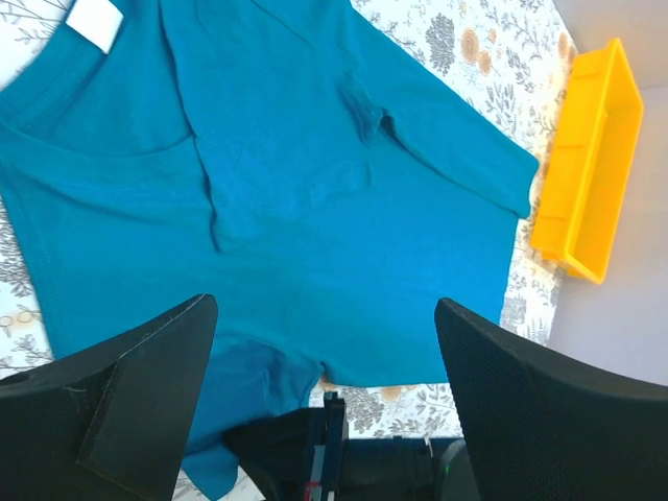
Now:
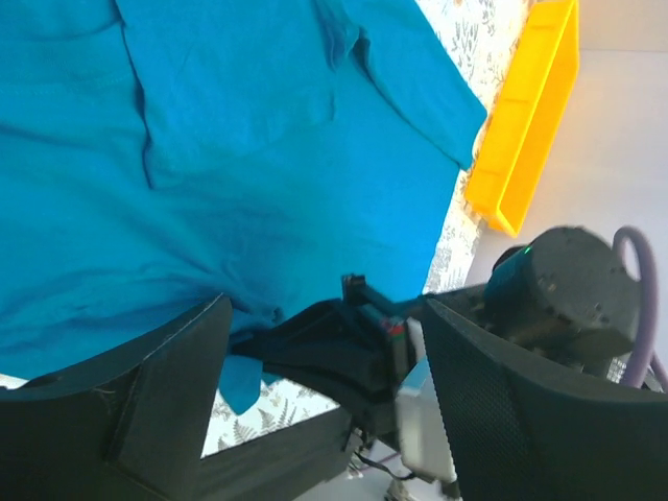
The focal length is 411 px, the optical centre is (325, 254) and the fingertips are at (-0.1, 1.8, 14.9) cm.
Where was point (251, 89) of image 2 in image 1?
[294, 168]
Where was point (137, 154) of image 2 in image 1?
[206, 226]
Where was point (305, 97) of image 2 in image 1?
[342, 170]
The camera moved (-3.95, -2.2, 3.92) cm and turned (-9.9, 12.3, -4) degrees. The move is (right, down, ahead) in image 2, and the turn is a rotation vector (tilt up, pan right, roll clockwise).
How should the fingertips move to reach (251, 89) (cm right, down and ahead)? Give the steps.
Match in image 1: (294, 168)
Lens distortion: small
With the camera's turn undone = (294, 168) rotated by (9.9, -12.3, 4) degrees = (207, 79)
Disparity in x = 207 − 251 = -44 px
Pixels from centre = 207 − 325 = -118 px
Depth = (focal length × move right − pixels from centre × move ahead) ÷ disparity = (411 × (-3.95) − (-118) × 3.92) ÷ (-44) = (-1623.45 − (-462.56)) ÷ (-44) = -1160.89 ÷ (-44) = 26.4 cm
Right of the camera = (x − centre x) × depth ÷ focal length = (251 − 325) × 26.4 ÷ 411 = -4.8 cm
Down from the camera = (y − centre y) × depth ÷ focal length = (89 − 254) × 26.4 ÷ 411 = -10.6 cm
From the fingertips = (right, down, depth) − fingertips = (-4.8, -10.6, 26.4) − (-0.1, 1.8, 14.9) = (-4.7, -12.4, 11.5) cm
If I closed now, would that point be between the fingertips? no
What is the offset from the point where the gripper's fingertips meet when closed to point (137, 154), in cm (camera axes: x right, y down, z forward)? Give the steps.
Match in image 1: (206, 226)
Lens distortion: small
With the camera's turn undone = (206, 226) rotated by (9.9, -12.3, 4) degrees = (102, 134)
Disparity in x = 102 − 137 = -35 px
Pixels from centre = 102 − 325 = -223 px
Depth = (focal length × move right − pixels from centre × move ahead) ÷ disparity = (411 × (-3.95) − (-223) × 3.92) ÷ (-35) = (-1623.45 − (-874.16)) ÷ (-35) = -749.29 ÷ (-35) = 21.4 cm
Right of the camera ≈ -9.9 cm
Down from the camera ≈ -5.2 cm
From the fingertips = (right, down, depth) − fingertips = (-9.9, -5.2, 21.4) − (-0.1, 1.8, 14.9) = (-9.8, -7.0, 6.5) cm
If I closed now, would that point be between the fingertips? no
